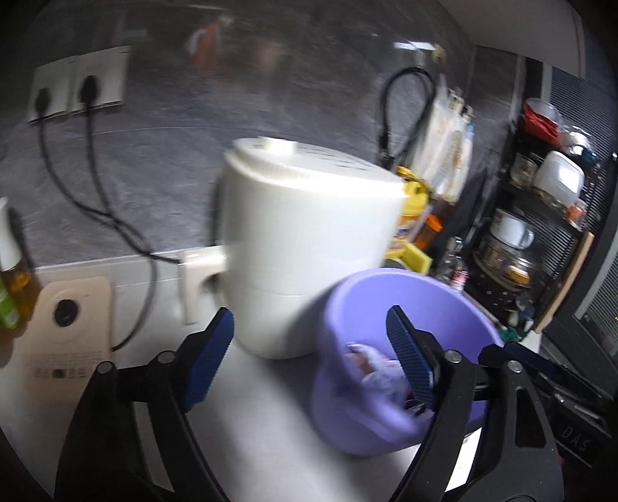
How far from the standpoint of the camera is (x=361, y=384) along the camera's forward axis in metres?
0.13

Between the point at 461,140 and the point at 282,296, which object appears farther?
the point at 461,140

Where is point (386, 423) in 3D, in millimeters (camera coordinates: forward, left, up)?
(111, -48, -107)

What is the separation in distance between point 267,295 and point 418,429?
0.18 metres

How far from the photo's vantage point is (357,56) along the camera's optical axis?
33.4 centimetres

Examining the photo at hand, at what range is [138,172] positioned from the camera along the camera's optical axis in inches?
10.81

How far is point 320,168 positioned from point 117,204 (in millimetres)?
318

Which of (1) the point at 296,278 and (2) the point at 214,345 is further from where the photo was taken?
(1) the point at 296,278

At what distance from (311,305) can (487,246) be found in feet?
1.94

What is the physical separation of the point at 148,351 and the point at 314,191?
0.998 ft

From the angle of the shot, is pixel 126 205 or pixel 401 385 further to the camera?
pixel 126 205

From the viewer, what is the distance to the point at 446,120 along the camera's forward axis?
17.76 inches

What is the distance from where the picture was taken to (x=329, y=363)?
15.4cm

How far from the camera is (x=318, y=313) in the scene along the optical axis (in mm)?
256

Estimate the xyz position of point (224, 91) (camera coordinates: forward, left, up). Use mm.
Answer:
(279, 123, 232)

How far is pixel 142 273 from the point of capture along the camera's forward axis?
344mm

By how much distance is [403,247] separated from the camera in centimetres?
61.1

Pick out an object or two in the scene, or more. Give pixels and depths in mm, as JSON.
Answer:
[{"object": "worktop", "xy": [270, 406], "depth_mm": 245}]
